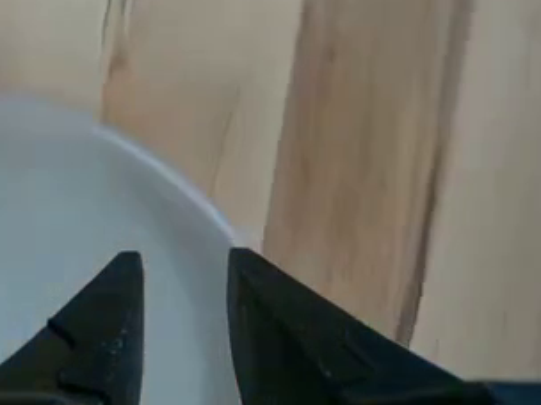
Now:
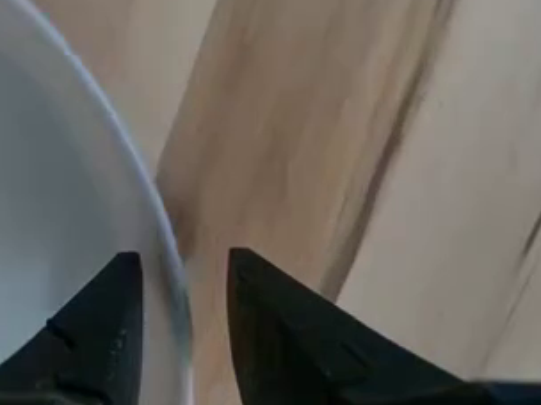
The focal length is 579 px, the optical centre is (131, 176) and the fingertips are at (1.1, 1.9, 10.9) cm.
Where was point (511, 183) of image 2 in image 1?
[535, 221]
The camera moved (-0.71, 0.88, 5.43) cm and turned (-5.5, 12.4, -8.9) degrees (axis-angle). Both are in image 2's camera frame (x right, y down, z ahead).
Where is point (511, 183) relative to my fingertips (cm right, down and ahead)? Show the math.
Match in image 1: (535, 221)
Lens distortion: small
With the camera's turn undone = (535, 221) rotated by (5.5, -12.4, 8.9) degrees = (363, 209)
Shift in x = 363 − 511 = -148 px
Pixels from centre = 363 − 131 = 232 px
Depth = (focal length × move right − pixels from centre × move ahead) ÷ shift = (579 × (-0.71) − 232 × 5.43) ÷ (-148) = (-411.09 − 1259.76) ÷ (-148) = -1670.85 ÷ (-148) = 11.3 cm
Right of the camera = (x − centre x) × depth ÷ focal length = (511 − 131) × 11.3 ÷ 579 = 7.4 cm
Down from the camera = (y − centre y) × depth ÷ focal length = (183 − 176) × 11.3 ÷ 579 = 0.1 cm
Offset = (right, down, depth) − fingertips = (7.4, 0.1, 11.3) − (1.1, 1.9, 10.9) = (6.3, -1.8, 0.4) cm
If I closed now, would that point be between the fingertips? no
